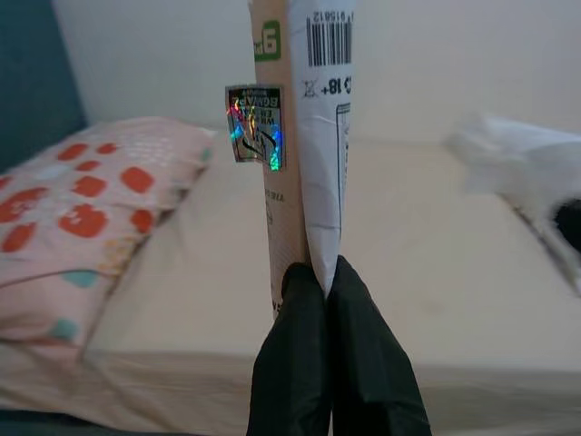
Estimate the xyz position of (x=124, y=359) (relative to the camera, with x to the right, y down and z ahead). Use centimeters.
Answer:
(-25.6, 21.7, 55.8)

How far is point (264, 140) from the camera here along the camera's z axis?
3.67 inches

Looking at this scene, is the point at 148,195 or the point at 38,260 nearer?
the point at 38,260

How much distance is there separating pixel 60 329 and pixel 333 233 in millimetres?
580

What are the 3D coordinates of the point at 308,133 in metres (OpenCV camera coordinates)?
(0.003, -0.018, 0.079)

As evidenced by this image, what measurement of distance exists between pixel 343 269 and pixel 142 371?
0.58 m

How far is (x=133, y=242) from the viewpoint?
674 millimetres

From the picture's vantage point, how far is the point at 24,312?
52.4 centimetres

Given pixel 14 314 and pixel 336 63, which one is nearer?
pixel 336 63

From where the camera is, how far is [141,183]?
28.81 inches

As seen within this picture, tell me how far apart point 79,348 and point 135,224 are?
230 millimetres

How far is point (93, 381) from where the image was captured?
1.895 feet

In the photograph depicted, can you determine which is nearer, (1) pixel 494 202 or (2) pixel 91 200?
(2) pixel 91 200

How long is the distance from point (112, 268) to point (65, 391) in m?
0.21

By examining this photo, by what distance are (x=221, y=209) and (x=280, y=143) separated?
77.8 centimetres

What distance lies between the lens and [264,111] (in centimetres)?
9.0

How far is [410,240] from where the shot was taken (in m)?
0.79

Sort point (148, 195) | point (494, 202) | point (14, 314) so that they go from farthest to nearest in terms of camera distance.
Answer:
point (494, 202)
point (148, 195)
point (14, 314)

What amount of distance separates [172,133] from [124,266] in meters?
0.36

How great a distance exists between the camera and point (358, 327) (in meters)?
0.07

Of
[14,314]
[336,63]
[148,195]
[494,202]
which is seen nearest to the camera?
[336,63]

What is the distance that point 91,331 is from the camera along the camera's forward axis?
56.7 cm

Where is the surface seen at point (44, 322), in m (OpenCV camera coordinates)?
(-0.354, 0.150, 0.523)
